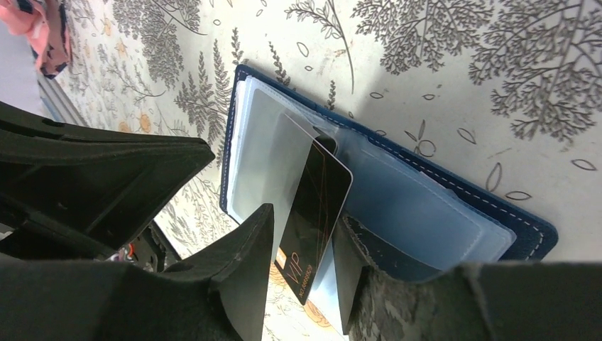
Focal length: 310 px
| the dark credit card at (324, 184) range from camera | 13 centimetres |
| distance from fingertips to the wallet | 6 centimetres |
